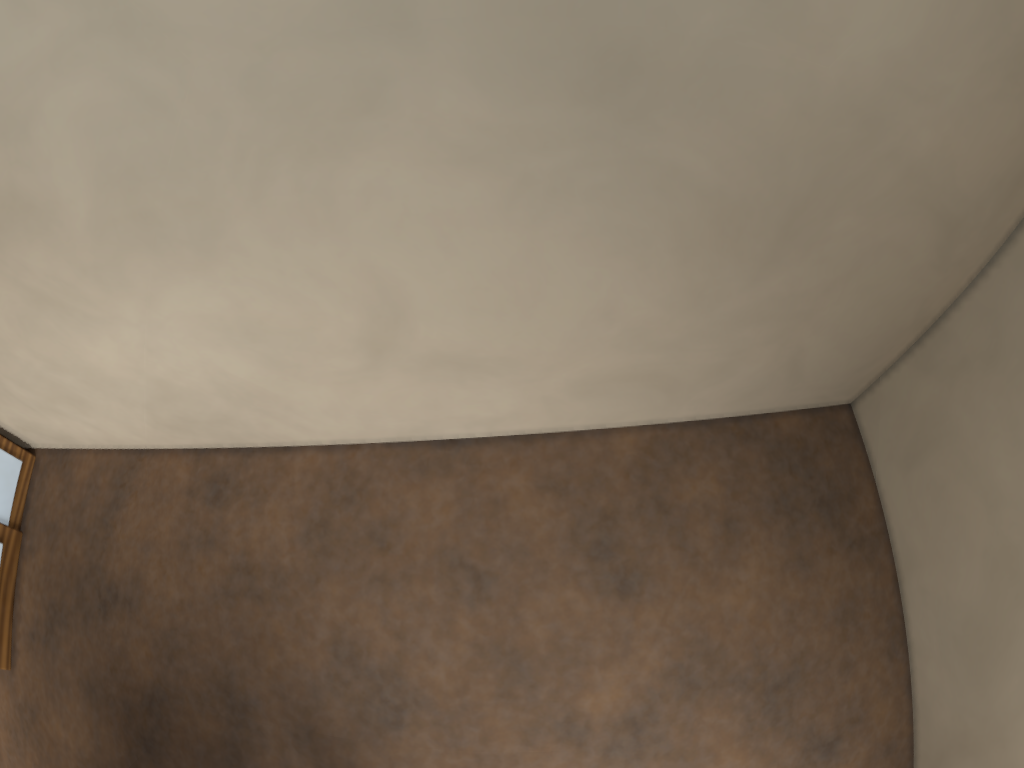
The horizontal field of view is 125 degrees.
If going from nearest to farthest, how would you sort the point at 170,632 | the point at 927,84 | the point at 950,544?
the point at 927,84, the point at 950,544, the point at 170,632

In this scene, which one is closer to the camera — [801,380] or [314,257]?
[314,257]

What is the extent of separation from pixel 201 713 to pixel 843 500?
2459 mm

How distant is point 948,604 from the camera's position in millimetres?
952

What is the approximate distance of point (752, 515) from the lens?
142.0cm

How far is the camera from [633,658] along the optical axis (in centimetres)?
122.4

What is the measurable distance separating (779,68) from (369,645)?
5.619 feet

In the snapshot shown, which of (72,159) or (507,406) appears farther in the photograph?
(507,406)

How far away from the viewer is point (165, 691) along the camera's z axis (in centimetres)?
112.1

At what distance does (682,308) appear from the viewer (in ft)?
3.362

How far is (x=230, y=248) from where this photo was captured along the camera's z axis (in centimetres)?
76.1

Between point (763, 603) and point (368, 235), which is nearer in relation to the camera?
point (368, 235)

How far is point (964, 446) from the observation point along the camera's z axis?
0.974m

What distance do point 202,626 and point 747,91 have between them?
2083 millimetres

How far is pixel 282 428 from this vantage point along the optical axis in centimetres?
146.7

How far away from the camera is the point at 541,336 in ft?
3.602

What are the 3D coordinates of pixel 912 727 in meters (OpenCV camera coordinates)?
(1.488, 1.276, 0.936)

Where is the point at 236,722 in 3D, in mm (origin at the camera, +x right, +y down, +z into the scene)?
(-932, 1145, 1099)

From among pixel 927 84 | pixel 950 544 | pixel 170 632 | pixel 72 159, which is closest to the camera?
pixel 927 84

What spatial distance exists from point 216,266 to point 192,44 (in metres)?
0.472

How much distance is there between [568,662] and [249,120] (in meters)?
1.513

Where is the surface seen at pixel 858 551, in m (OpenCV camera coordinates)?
(1.269, 0.614, 1.313)

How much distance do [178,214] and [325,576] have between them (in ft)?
3.867
